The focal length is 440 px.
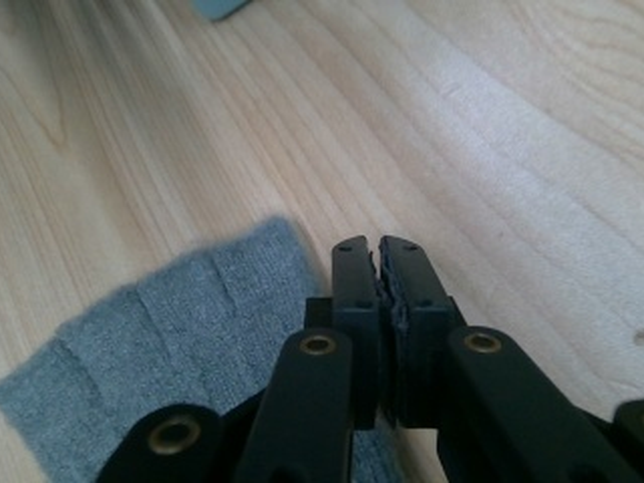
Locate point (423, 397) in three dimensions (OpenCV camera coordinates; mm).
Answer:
(17, 26, 73)

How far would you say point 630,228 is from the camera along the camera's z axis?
0.349 ft

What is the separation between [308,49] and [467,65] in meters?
0.046

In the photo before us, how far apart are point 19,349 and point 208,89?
0.094 metres

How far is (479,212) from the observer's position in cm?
11.3

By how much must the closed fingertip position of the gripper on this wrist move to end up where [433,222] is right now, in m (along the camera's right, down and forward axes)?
(0.017, -0.014, 0.003)

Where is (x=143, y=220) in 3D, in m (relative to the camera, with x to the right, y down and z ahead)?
(-0.052, -0.006, 0.129)

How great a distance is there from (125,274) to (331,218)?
0.201 feet

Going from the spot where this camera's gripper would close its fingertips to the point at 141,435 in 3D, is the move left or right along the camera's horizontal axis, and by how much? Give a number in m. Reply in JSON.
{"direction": "left", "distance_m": 0.035}

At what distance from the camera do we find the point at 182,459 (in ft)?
0.166

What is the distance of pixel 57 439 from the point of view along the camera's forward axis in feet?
0.397

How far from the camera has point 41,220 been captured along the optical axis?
0.441 feet

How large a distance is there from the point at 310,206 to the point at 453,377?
2.68 inches

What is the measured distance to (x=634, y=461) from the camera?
51 mm

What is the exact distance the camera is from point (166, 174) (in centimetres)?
13.0

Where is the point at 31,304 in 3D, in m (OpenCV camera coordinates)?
(-0.085, 0.019, 0.130)

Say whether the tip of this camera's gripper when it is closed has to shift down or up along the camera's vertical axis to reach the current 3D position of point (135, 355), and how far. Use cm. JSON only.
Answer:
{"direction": "down", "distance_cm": 2.3}

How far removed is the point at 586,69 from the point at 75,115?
15.1cm

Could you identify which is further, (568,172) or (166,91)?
(166,91)

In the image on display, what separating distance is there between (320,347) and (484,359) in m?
0.025

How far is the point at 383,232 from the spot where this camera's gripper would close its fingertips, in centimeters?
1.2

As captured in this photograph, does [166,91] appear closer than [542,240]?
No

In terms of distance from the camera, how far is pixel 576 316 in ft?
0.345

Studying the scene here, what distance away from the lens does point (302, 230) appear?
12.0 centimetres

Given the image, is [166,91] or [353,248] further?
[166,91]
